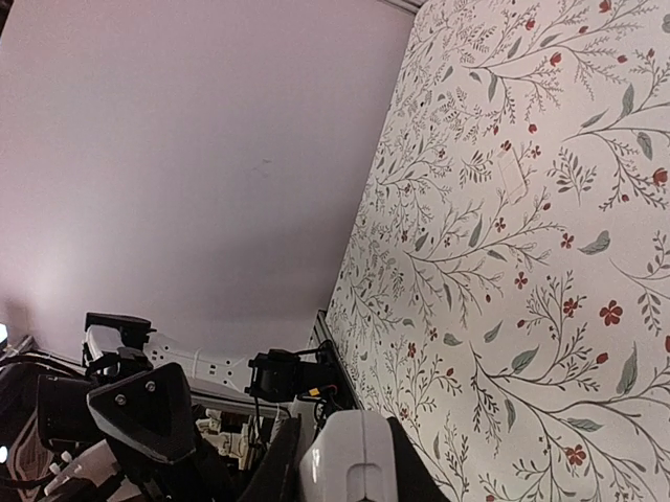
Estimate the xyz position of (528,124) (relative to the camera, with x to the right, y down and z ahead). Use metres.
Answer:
(0.180, -0.117, 0.289)

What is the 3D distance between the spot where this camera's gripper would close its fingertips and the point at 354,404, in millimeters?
467

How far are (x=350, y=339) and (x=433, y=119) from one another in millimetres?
378

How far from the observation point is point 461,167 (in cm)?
39.2

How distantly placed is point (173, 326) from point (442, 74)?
0.742 metres

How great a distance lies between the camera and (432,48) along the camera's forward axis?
1.724 feet

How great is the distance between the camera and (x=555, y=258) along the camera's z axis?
23.8 cm

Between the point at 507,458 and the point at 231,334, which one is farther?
the point at 231,334

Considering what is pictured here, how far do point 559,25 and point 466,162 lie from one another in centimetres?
18.9

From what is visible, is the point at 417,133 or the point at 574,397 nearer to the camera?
the point at 574,397

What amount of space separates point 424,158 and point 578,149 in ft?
0.879

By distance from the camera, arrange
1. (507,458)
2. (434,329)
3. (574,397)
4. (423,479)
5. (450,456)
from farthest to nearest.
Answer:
1. (434,329)
2. (450,456)
3. (507,458)
4. (574,397)
5. (423,479)

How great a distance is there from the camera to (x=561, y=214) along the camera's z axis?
9.39 inches

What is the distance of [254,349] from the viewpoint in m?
0.808

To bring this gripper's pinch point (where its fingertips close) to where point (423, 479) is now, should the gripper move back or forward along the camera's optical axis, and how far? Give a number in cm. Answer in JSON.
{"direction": "back", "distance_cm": 3.2}

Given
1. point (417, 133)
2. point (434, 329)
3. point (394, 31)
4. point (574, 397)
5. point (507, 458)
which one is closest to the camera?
point (574, 397)

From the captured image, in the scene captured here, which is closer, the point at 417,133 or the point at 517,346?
the point at 517,346

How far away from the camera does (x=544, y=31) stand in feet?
0.890

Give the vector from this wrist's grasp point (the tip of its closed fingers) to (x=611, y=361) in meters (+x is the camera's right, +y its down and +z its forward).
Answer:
(0.171, 0.017, 0.077)

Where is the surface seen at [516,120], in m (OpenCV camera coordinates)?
(0.178, -0.128, 0.307)

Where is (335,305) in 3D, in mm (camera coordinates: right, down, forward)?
(-2, 113, 712)

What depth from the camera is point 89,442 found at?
0.212 meters

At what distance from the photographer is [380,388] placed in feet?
1.492

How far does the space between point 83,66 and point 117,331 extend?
1.803 ft

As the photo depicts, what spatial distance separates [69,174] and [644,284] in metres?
0.903

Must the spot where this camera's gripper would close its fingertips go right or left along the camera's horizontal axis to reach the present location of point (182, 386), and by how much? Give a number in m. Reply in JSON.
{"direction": "left", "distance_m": 0.092}

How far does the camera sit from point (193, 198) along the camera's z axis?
27.13 inches
